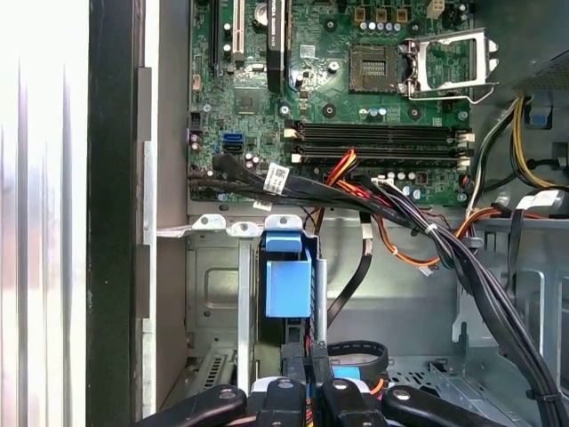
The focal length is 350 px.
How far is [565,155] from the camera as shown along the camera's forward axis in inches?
12.63

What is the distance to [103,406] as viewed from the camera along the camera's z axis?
5.68 inches

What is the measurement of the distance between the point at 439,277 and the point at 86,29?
0.32 m

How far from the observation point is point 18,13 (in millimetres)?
309

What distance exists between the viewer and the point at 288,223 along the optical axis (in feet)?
0.53

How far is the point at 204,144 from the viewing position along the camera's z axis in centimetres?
30.0

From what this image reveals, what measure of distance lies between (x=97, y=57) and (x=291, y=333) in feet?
0.48

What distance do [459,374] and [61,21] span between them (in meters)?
0.47

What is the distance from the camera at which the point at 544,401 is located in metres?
0.19

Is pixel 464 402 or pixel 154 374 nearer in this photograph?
pixel 154 374

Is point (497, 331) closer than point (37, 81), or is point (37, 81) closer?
point (497, 331)

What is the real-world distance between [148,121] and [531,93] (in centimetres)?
30.4

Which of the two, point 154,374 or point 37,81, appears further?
point 37,81

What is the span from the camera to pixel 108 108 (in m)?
0.14

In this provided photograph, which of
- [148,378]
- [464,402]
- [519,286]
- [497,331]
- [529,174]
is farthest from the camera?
[519,286]

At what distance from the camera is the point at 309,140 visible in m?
0.29

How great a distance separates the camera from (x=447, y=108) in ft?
0.99

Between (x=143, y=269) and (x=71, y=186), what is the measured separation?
0.21m

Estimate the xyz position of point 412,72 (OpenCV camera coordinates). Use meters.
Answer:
(0.111, -0.124, 0.300)

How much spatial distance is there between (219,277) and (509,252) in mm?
226

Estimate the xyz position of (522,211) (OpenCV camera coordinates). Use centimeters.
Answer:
(16.1, -0.4, 23.5)

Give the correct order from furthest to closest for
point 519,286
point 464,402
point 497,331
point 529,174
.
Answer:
point 519,286 → point 529,174 → point 464,402 → point 497,331

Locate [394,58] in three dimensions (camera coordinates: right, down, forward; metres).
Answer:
(0.097, -0.138, 0.304)
